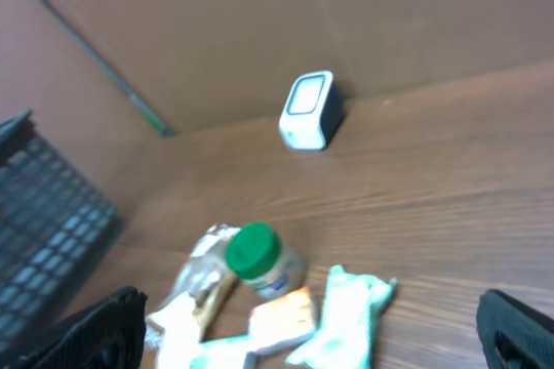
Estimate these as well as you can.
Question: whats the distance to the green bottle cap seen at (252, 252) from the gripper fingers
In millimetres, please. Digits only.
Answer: 288

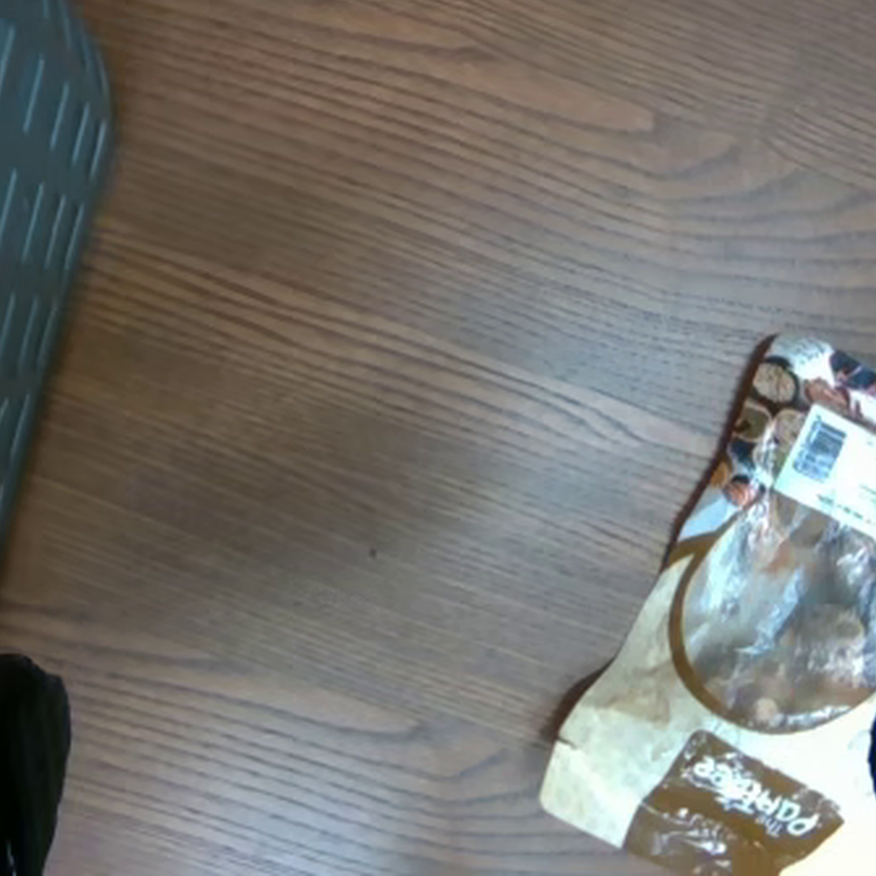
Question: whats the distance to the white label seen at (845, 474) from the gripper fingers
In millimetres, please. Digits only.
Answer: 297

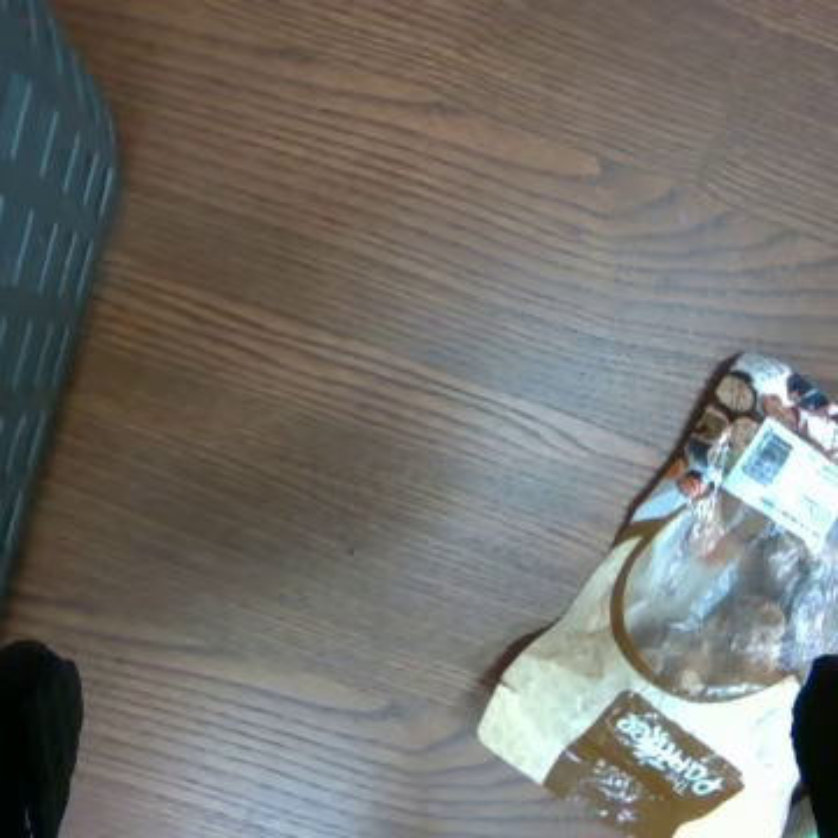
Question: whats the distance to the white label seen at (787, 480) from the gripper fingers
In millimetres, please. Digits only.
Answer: 302

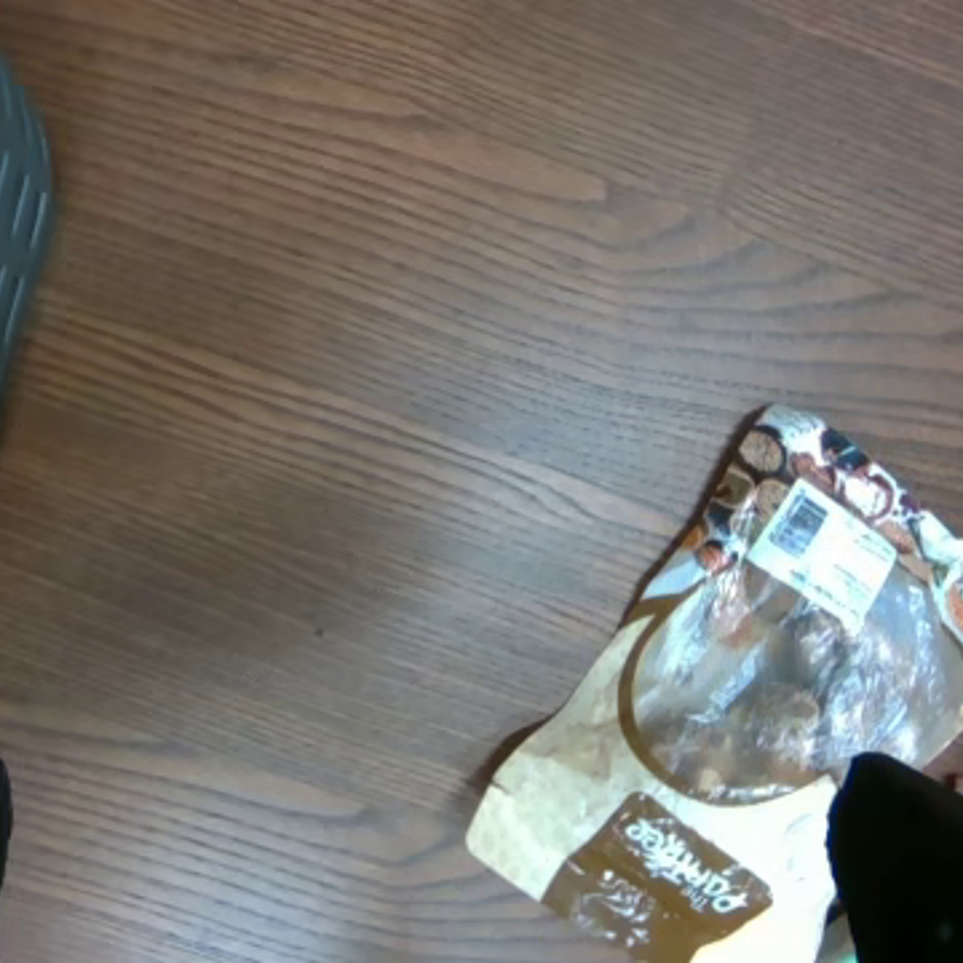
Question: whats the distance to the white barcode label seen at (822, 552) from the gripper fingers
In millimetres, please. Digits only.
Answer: 300

